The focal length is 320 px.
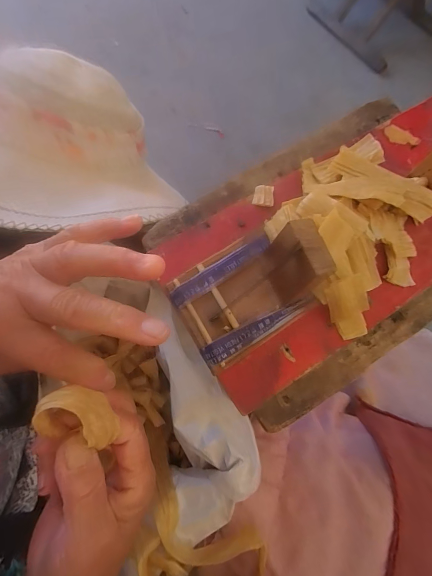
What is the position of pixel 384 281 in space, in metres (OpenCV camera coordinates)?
(0.158, -0.006, 0.303)

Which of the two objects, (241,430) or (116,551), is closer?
(116,551)

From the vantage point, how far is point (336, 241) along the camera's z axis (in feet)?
0.862

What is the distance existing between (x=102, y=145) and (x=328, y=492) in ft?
1.717

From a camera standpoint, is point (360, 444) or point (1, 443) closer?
point (1, 443)

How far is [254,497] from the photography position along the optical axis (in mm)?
443

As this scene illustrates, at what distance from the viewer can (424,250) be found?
0.317m

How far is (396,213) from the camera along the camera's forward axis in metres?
0.316

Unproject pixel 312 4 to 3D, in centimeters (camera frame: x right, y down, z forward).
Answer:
(30.5, -89.0, 102.4)

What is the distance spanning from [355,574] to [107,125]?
58.4 centimetres

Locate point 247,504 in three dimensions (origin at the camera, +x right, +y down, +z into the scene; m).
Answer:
(0.043, 0.297, 0.437)

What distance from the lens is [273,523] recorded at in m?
0.419

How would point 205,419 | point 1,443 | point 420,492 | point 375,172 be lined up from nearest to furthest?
point 1,443 < point 375,172 < point 205,419 < point 420,492

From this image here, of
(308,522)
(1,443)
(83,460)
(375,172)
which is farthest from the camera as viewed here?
(308,522)

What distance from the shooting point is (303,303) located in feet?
0.890

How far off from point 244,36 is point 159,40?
0.264 metres

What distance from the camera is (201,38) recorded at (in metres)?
1.000

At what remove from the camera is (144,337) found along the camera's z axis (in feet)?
0.531

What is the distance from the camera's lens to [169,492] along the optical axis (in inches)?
14.48

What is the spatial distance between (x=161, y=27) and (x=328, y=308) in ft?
3.682

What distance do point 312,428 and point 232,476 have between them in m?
0.218

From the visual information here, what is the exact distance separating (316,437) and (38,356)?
455 millimetres

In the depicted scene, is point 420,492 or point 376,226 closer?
point 376,226
